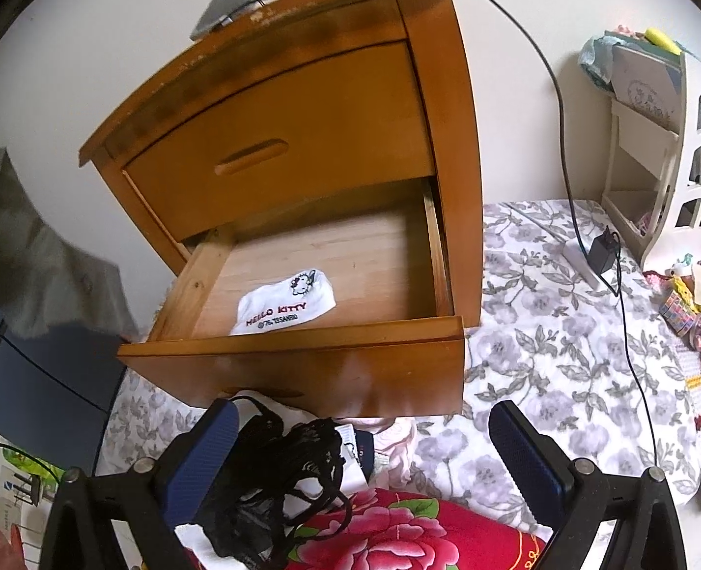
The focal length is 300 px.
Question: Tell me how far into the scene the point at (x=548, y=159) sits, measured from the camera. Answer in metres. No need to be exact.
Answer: About 0.56 m from the camera.

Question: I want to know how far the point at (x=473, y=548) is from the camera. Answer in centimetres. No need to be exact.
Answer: 18 cm from the camera.

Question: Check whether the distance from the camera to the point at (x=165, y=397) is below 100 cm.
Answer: yes

